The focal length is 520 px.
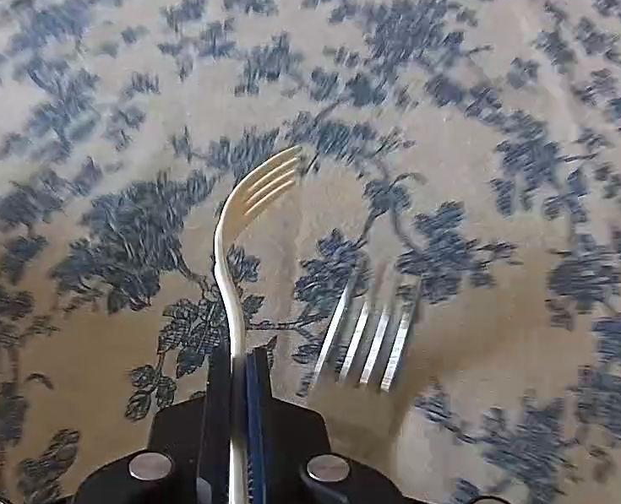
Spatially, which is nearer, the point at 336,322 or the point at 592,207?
the point at 336,322

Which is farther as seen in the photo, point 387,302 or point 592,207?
point 592,207

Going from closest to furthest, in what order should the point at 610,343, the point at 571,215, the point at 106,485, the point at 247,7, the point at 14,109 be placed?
the point at 106,485 → the point at 610,343 → the point at 571,215 → the point at 14,109 → the point at 247,7

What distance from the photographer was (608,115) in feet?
0.787

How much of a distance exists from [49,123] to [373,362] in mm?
192

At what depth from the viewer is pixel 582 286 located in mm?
180

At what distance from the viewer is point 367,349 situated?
0.165 metres

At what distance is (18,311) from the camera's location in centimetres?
17.0

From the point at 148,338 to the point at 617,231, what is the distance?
0.627 ft

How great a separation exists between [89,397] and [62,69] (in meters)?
0.194

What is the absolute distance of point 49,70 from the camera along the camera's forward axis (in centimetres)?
25.6

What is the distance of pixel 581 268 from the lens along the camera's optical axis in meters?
0.184

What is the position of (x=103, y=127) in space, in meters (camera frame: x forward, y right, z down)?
(0.228, -0.097, -0.059)

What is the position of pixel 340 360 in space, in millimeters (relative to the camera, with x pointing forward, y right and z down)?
(163, 10, 34)

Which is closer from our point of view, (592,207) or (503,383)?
(503,383)

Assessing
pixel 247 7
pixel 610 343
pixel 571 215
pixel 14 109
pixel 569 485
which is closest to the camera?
pixel 569 485

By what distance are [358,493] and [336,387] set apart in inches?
3.24

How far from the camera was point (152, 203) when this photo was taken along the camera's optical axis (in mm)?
200

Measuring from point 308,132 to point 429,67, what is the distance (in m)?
0.083

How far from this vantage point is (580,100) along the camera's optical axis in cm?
24.6

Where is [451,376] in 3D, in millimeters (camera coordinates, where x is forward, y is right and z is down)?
(160, 46, 39)

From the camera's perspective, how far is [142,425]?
14.8cm

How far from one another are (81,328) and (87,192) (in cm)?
6.7
